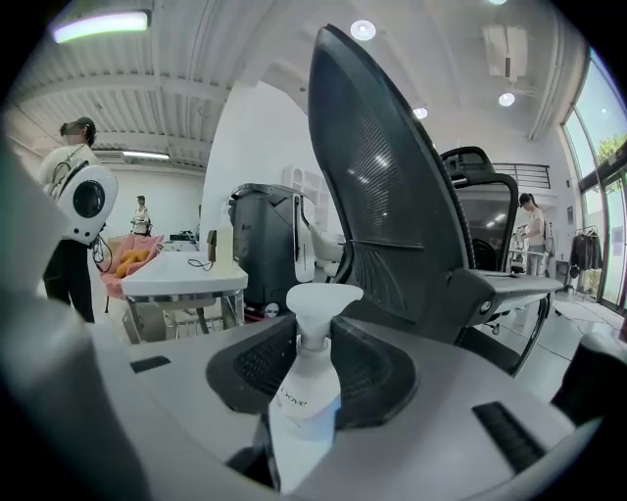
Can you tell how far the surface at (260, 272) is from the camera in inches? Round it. 41in
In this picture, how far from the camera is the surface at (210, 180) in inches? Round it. 45in
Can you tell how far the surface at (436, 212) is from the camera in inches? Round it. 4in
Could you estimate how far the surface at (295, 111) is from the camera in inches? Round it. 97in
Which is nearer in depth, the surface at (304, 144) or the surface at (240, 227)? The surface at (240, 227)
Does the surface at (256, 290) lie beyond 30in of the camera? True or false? True
